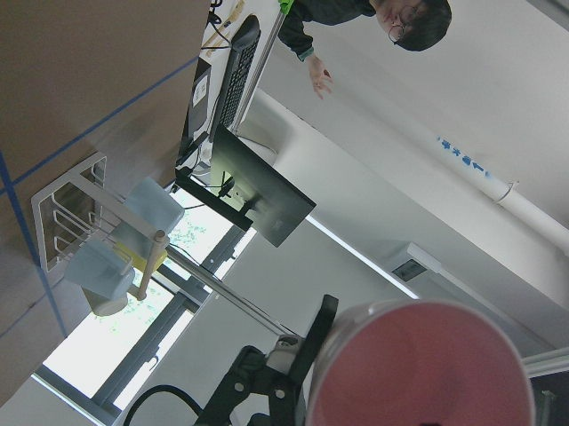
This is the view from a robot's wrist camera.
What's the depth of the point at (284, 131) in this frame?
Depth: 2524 mm.
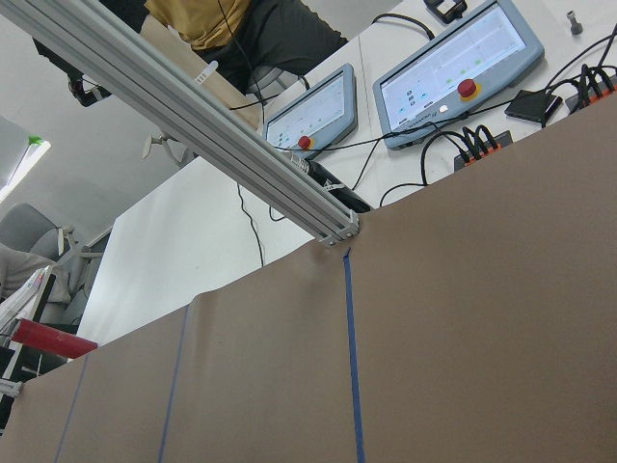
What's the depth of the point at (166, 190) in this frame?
Depth: 1563 mm.
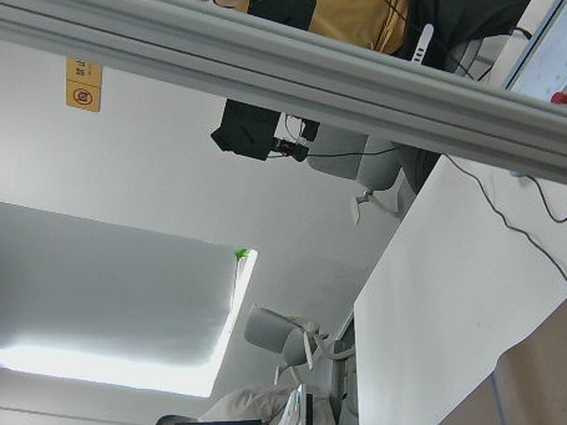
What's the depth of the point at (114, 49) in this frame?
Depth: 438 mm.
